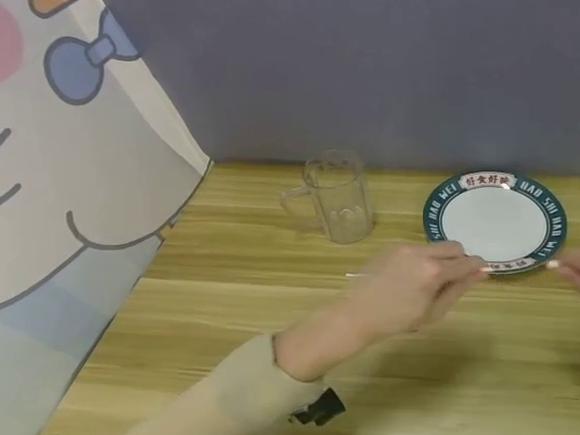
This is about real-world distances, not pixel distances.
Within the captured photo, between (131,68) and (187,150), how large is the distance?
6.49 inches

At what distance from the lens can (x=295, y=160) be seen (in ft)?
2.596

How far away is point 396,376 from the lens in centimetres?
50.9

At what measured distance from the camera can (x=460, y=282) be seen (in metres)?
0.379

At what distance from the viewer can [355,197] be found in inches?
24.13

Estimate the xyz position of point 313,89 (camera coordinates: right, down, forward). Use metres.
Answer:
(0.034, -0.223, 0.729)

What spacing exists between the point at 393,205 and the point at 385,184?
0.142 feet

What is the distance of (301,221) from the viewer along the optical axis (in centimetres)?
63.6

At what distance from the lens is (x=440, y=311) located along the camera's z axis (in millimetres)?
379

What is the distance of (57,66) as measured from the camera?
535 millimetres

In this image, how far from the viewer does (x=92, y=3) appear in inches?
22.27

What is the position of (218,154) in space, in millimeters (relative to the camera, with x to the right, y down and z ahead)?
(-114, -118, 823)

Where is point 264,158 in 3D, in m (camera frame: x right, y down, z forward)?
(-0.041, -0.110, 0.811)

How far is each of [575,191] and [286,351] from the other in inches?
19.42

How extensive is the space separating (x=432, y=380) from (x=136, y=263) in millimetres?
431

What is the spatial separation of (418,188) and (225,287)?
30.4 centimetres

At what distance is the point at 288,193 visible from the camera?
0.611m
